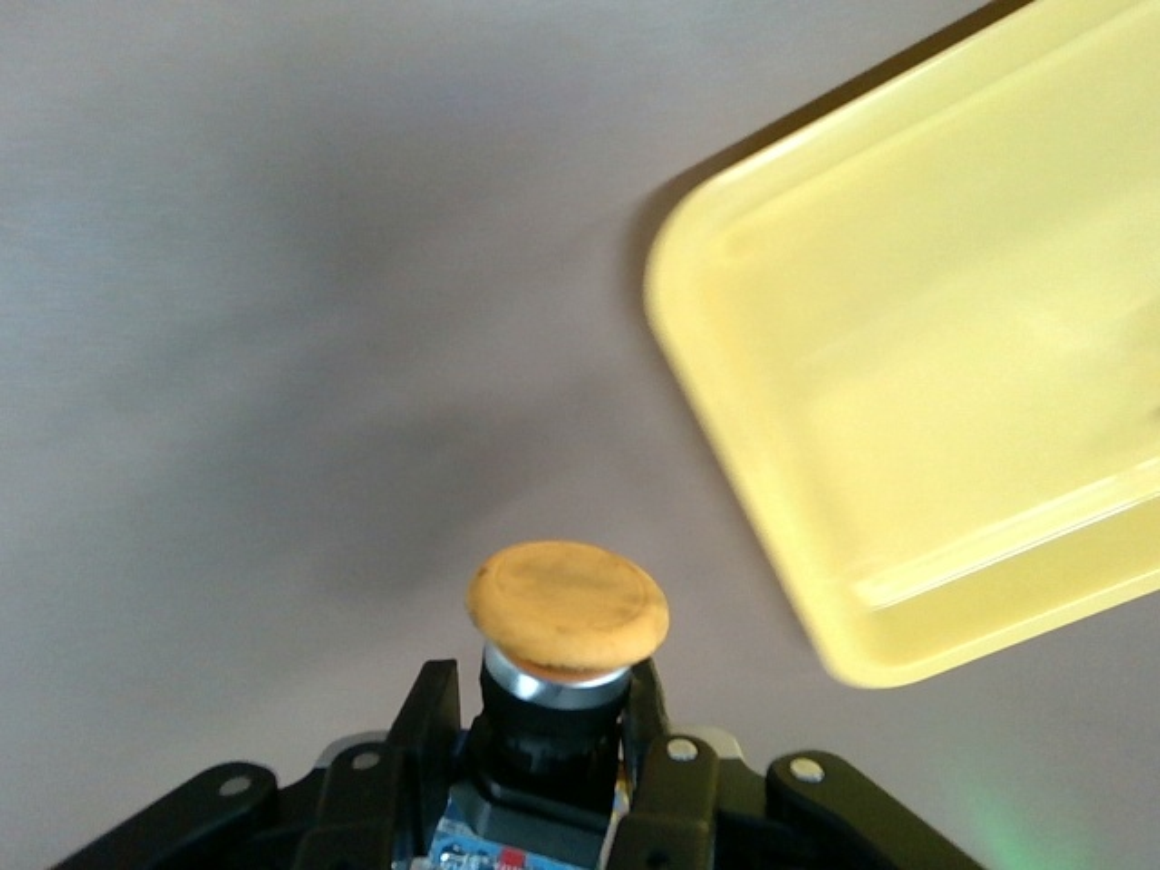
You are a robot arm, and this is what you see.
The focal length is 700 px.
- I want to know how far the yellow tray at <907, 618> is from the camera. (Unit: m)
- It's about 0.339 meters away.
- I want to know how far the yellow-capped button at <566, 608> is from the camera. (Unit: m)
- It's about 0.129 meters away.
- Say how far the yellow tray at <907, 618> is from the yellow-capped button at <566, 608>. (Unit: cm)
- Roughly 27.0 centimeters in a straight line.
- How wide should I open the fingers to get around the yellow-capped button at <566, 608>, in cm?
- 3.8 centimeters or so.
